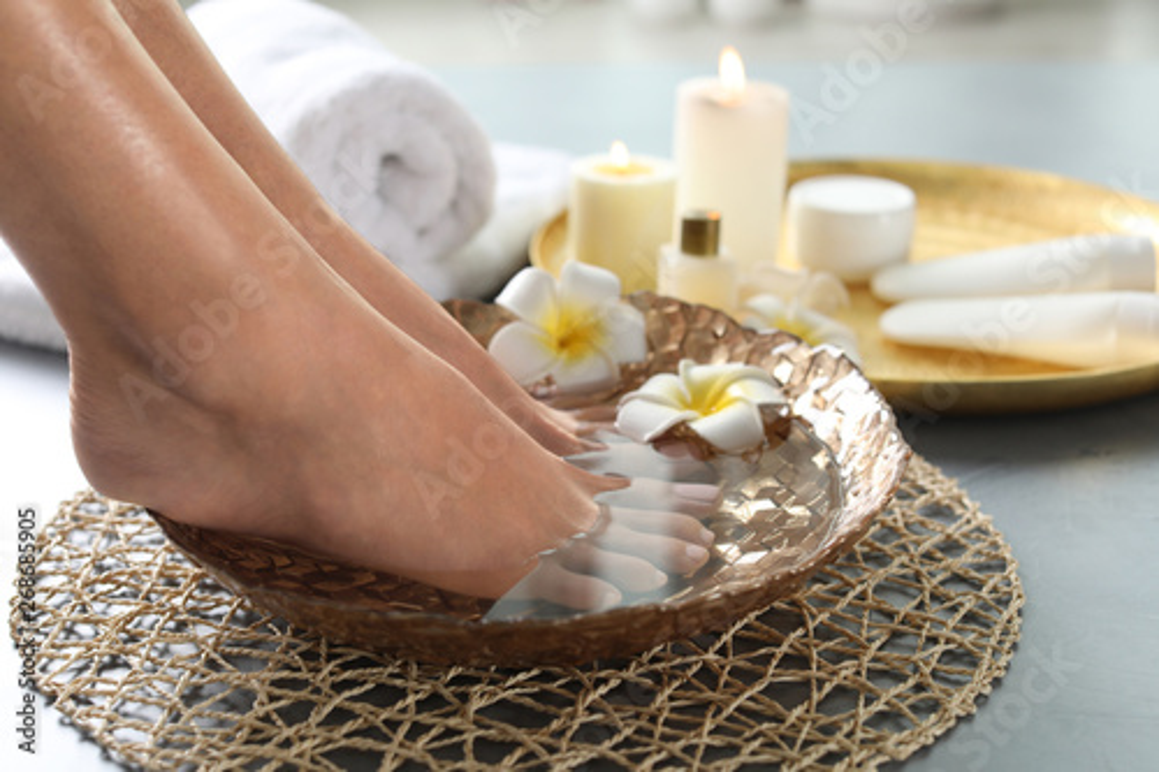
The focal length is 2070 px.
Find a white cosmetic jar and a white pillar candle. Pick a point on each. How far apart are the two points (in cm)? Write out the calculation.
White cosmetic jar: pixel (849, 223), depth ~ 110.6 cm
White pillar candle: pixel (733, 156), depth ~ 113.5 cm
Offset across the image ~ 7.1 cm
Depth offset = 113.5 - 110.6 = 2.9 cm
Total distance = sqrt(offset across the image**2 + depth offset**2) = sqrt(7.1**2 + 2.9**2) = 7.7 cm
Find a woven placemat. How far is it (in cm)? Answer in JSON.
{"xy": [596, 717], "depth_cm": 72.2}
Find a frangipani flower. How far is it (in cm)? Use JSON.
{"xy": [703, 404], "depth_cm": 86.7}
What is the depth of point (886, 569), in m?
0.82
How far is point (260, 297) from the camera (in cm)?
71.4
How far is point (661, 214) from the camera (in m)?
1.12
